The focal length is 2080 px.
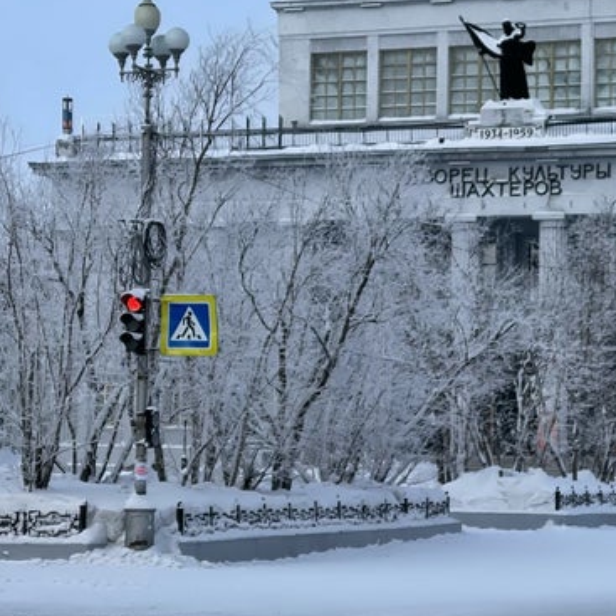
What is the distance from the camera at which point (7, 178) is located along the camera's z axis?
33.0 meters

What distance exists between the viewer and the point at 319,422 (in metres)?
34.8

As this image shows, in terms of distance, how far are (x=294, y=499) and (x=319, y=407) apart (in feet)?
11.6

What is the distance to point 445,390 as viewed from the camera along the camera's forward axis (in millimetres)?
37694

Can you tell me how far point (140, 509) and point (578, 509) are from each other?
18874mm

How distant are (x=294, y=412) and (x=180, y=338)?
5.33 metres

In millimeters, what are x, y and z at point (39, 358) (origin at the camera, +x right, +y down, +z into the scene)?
(-3953, 741, 30839)

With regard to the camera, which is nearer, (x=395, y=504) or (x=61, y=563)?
(x=61, y=563)

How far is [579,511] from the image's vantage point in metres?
43.3

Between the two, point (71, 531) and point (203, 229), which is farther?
point (203, 229)

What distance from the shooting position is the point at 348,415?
115 feet

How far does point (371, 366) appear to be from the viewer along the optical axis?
35897 mm

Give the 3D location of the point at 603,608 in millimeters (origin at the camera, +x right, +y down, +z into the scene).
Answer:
(3198, 3254, 22467)

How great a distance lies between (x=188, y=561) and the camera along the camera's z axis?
26.5 m

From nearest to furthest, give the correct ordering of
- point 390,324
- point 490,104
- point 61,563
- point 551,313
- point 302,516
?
point 61,563 → point 302,516 → point 390,324 → point 551,313 → point 490,104

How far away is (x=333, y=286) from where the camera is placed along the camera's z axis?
35725mm

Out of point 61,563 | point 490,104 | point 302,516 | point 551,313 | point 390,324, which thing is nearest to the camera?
point 61,563

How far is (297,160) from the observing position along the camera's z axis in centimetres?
7847

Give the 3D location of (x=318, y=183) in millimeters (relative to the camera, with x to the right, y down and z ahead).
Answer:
(379, -4679, 78448)

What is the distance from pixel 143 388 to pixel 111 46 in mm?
4669

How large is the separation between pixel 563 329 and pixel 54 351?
2355 centimetres

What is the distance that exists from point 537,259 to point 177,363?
41517 millimetres

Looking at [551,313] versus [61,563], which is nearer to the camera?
[61,563]
